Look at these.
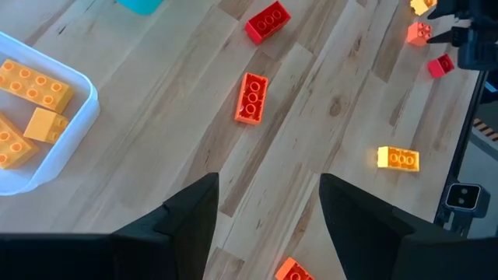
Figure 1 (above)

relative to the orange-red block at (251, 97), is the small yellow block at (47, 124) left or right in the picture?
left

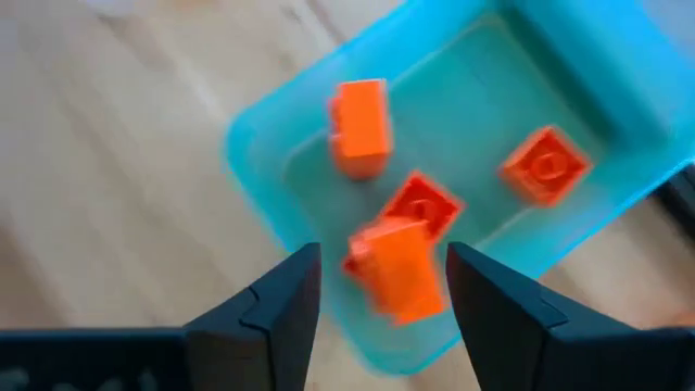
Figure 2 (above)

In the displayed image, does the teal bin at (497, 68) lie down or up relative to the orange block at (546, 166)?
up

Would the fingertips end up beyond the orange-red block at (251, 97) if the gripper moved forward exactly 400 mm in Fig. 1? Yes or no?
yes

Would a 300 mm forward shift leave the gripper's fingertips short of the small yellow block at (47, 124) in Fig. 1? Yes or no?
no

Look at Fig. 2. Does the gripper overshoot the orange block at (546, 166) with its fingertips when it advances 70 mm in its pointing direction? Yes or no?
no

